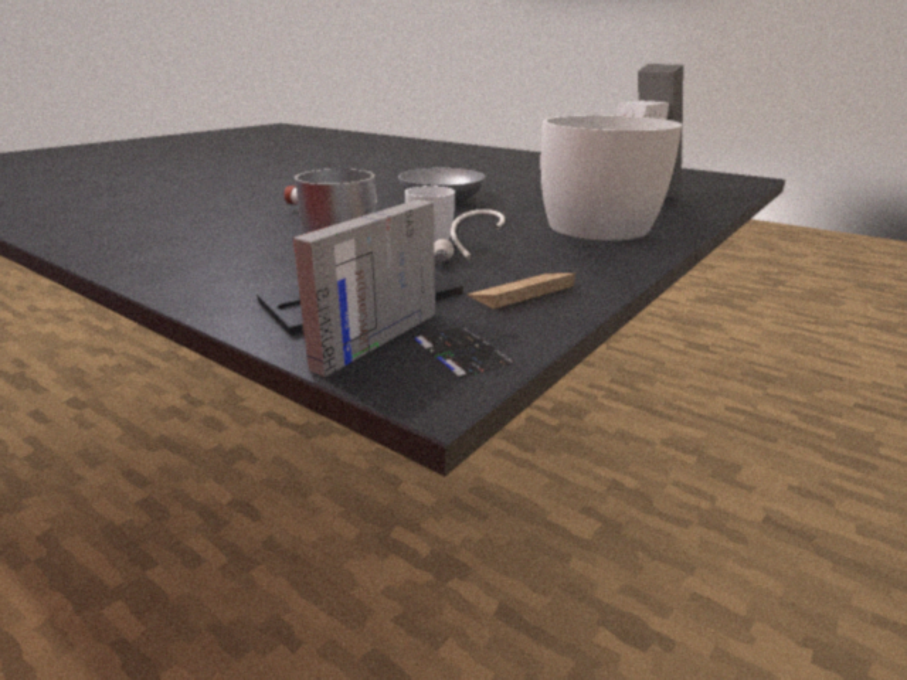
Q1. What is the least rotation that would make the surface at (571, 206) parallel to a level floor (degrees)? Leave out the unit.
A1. 78

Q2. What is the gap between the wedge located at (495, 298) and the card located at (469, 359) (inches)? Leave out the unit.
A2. 2.2

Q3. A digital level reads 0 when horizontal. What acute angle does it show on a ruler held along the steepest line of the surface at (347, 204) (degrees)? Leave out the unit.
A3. 89

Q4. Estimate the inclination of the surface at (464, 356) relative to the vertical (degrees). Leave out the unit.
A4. 90

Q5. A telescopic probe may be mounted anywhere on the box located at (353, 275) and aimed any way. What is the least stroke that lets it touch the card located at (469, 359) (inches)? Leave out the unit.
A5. 0.7

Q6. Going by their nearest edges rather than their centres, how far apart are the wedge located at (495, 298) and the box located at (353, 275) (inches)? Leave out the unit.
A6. 2.4

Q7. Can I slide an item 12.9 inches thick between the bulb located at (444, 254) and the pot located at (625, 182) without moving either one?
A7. no

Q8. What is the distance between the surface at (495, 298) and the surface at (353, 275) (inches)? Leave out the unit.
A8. 7.1

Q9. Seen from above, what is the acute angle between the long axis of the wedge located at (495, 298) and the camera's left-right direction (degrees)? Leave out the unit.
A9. 35

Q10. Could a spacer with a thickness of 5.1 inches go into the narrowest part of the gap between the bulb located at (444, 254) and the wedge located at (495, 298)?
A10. no

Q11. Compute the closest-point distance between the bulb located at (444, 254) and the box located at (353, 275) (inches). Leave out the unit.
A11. 5.3

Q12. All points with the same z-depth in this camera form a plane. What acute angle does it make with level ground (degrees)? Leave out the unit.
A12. 64

